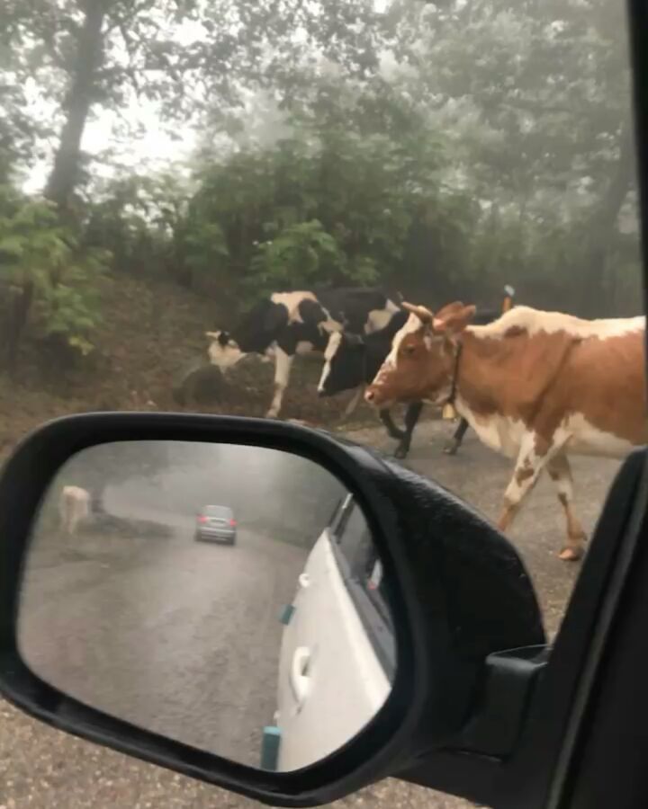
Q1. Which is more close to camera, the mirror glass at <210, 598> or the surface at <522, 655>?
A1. the surface at <522, 655>

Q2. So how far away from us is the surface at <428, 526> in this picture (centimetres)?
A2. 53.6 centimetres

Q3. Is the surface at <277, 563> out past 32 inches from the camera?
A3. no

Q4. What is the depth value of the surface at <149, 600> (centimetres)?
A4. 74.5 centimetres

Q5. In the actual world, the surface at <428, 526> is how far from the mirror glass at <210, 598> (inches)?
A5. 7.8 inches

